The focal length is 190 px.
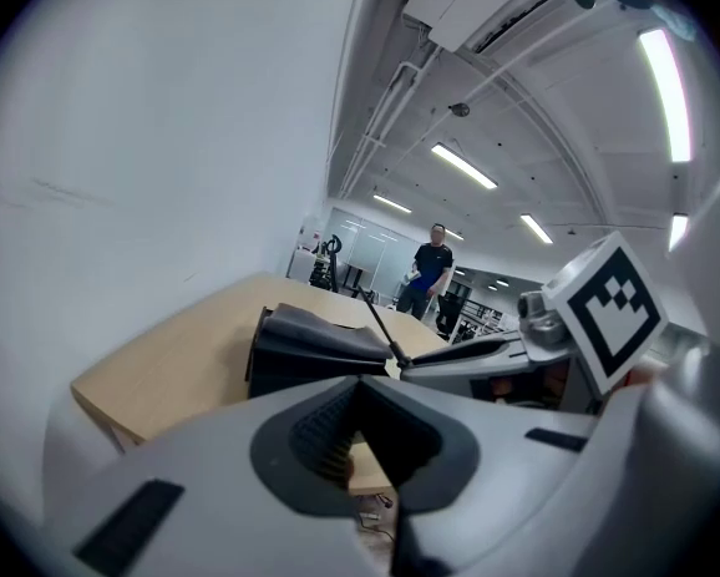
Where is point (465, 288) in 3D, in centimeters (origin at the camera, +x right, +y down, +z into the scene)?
(313.8, 0.2, 520.6)

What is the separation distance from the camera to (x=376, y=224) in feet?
15.937

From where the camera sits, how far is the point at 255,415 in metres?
0.056

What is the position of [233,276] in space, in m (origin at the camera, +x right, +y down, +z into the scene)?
(-0.510, -0.050, 0.670)

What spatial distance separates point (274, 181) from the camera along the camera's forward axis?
2.532 ft

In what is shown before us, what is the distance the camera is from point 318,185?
7.441ft

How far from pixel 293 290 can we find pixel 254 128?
2.150ft

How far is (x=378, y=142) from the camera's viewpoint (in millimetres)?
2259

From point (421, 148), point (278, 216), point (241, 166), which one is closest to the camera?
point (241, 166)

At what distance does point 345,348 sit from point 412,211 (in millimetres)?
5312

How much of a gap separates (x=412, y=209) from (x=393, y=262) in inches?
62.57

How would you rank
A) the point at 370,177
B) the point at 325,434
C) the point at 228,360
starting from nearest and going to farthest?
the point at 325,434 < the point at 228,360 < the point at 370,177

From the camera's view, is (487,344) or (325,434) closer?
(325,434)

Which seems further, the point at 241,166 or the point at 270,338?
the point at 241,166

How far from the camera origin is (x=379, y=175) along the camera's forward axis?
4.326m

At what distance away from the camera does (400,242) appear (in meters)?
4.963

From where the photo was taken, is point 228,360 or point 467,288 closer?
point 228,360

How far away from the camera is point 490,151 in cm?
238.2

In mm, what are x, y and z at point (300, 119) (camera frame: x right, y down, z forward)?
(-285, -834, 710)

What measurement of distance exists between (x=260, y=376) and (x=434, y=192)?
17.118 ft

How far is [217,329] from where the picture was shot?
355 millimetres

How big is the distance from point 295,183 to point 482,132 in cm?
302.3

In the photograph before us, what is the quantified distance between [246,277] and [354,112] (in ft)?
9.477
